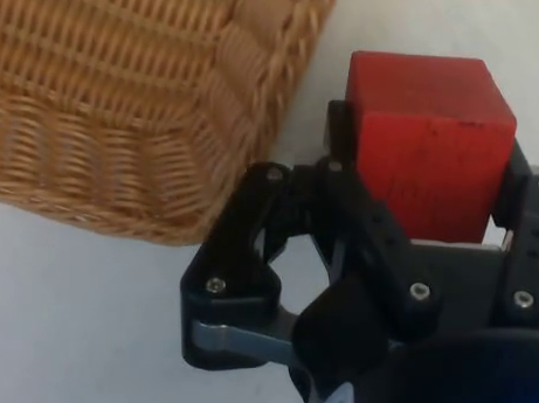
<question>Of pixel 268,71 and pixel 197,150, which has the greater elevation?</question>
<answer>pixel 268,71</answer>
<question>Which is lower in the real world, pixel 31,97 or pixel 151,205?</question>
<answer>pixel 31,97</answer>
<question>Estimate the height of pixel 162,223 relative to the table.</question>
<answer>5.9 cm</answer>
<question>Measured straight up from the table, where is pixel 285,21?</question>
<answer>5.4 cm</answer>
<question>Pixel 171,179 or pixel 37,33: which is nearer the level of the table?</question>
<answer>pixel 37,33</answer>
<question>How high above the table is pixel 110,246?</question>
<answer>0.0 cm</answer>
